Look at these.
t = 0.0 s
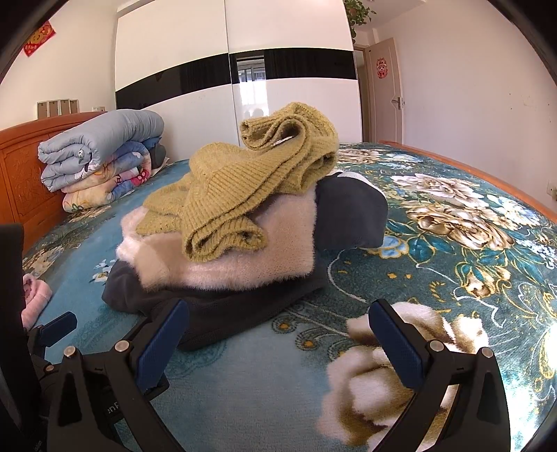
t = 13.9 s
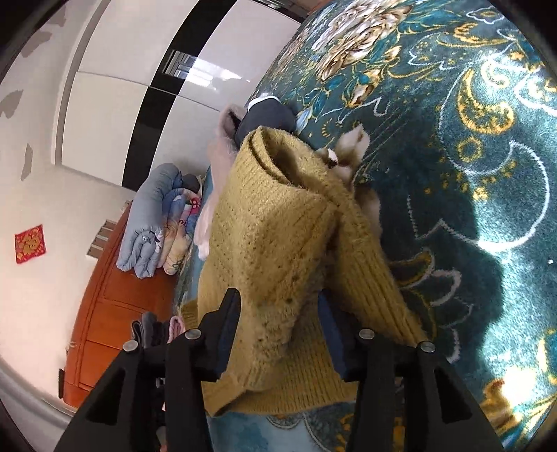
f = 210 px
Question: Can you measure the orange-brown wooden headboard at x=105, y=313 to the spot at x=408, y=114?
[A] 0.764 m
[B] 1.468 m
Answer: [B] 1.468 m

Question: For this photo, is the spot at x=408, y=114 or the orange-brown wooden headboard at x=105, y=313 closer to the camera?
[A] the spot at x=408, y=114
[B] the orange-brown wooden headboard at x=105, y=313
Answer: [A] the spot at x=408, y=114

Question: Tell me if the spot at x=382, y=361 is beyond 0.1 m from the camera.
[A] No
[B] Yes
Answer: [A] No

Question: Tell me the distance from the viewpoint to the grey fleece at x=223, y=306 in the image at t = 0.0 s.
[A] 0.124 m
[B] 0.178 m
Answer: [B] 0.178 m

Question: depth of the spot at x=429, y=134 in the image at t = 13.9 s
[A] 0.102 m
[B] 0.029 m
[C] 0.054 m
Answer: [A] 0.102 m

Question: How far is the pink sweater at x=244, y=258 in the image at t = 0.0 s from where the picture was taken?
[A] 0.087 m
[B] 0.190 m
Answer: [B] 0.190 m

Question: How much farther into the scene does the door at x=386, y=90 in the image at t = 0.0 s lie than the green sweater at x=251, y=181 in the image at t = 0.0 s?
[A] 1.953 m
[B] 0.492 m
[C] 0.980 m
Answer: [A] 1.953 m

